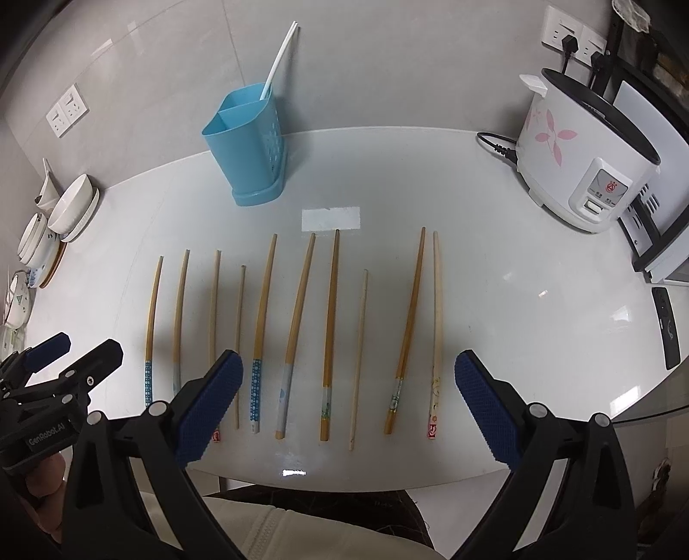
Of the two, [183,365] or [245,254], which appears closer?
[183,365]

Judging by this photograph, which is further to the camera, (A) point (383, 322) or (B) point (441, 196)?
(B) point (441, 196)

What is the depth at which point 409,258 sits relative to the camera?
0.309 m

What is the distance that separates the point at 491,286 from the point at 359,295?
0.159 meters

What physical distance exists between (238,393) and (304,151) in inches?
15.22

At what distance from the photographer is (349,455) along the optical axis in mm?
215

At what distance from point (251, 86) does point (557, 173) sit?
0.478 m

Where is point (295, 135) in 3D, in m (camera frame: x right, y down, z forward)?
(-0.107, -0.279, 0.444)

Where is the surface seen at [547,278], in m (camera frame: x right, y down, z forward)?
(0.264, -0.003, 0.285)

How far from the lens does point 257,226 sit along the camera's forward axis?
0.345 meters

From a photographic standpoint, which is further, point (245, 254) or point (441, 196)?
point (441, 196)

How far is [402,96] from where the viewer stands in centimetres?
37.9

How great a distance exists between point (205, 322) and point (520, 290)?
388 millimetres

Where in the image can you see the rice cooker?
[590, 155]

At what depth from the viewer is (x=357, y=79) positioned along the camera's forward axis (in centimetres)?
34.9

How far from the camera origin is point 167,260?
330mm

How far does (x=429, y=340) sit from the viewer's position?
10.33 inches

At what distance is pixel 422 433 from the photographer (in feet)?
0.722
